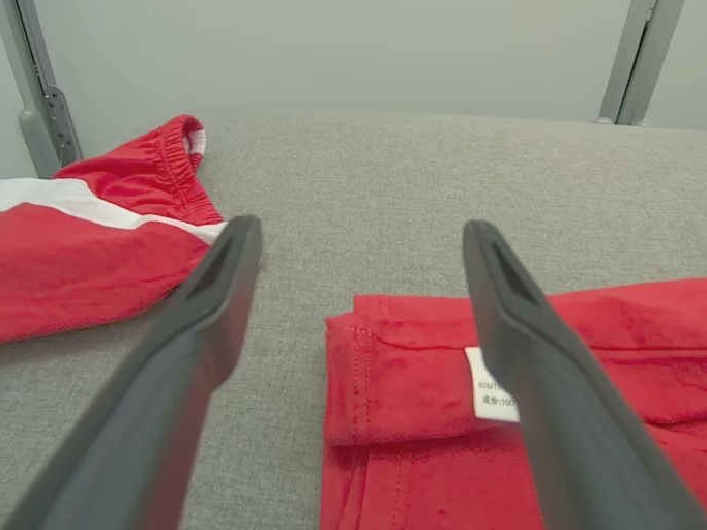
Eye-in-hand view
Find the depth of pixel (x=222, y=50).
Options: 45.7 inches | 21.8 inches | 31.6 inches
31.6 inches
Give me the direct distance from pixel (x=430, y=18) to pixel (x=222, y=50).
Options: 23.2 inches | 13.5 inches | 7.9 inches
13.5 inches
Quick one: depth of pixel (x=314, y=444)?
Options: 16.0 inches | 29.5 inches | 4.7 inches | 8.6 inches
8.6 inches
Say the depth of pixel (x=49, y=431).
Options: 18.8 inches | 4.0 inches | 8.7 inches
8.7 inches
